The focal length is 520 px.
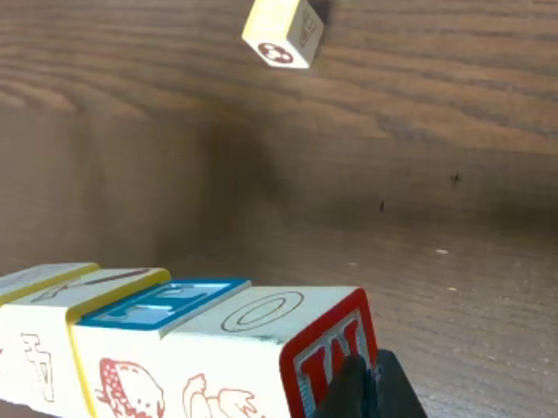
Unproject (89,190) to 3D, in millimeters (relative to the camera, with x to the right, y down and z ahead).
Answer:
(-128, -13, 378)

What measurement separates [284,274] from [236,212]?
5.1 centimetres

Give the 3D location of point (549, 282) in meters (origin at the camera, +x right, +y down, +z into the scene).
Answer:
(0.114, 0.031, 0.203)

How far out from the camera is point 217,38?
358mm

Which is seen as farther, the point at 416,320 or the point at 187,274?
the point at 187,274

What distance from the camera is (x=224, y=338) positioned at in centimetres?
9.5

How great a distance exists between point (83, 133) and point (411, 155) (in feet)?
0.845

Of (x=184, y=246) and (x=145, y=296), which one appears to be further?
(x=184, y=246)

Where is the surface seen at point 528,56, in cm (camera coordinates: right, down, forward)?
(12.2, -7.5, 23.7)

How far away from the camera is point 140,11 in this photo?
1.360 feet

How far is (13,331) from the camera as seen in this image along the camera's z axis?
0.137m

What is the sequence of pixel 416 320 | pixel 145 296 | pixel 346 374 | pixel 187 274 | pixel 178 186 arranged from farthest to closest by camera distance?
pixel 178 186 → pixel 187 274 → pixel 416 320 → pixel 145 296 → pixel 346 374

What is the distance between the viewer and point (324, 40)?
12.14 inches

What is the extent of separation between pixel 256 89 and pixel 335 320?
0.245m

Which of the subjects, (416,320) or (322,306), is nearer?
(322,306)

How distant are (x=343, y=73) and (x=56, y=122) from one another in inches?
9.65

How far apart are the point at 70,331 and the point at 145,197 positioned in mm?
232

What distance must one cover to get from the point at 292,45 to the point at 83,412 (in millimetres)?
219

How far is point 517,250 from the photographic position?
0.213 m

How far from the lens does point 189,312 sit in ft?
0.370

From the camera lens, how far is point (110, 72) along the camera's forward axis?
0.409 m

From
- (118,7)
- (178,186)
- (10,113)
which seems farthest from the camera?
(10,113)

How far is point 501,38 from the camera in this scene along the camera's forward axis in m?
0.247
